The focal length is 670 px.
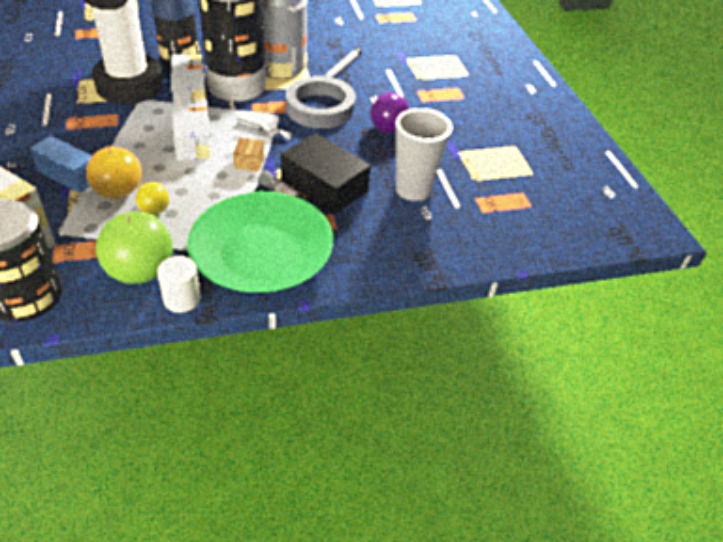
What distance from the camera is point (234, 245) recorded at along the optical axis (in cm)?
78.6

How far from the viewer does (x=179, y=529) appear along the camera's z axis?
127.4 cm

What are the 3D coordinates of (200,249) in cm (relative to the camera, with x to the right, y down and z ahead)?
(-18.2, -2.5, 76.1)

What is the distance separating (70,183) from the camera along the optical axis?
832 mm

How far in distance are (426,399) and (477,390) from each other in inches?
4.77

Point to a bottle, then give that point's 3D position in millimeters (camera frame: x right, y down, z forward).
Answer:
(174, 17), at (-275, -371, 975)

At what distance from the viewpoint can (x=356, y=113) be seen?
39.37 inches

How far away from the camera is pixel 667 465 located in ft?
4.716

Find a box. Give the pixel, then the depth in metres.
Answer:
(324, 174), 0.828 metres

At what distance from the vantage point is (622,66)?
2.599m

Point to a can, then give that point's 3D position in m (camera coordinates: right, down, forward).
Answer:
(8, 260), at (-0.333, -0.010, 0.632)

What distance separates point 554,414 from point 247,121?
3.168ft

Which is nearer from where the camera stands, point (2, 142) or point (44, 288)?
point (44, 288)

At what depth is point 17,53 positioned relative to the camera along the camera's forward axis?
3.450ft

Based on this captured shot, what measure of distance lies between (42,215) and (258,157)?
27.1cm

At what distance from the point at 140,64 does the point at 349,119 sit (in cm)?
31.1

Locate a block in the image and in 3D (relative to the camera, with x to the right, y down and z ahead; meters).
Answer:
(63, 162), at (-0.364, -0.132, 0.815)

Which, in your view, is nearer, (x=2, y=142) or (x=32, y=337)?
(x=32, y=337)

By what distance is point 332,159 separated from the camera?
849mm

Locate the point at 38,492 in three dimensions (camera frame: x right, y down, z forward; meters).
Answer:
(-0.621, 0.424, 1.303)
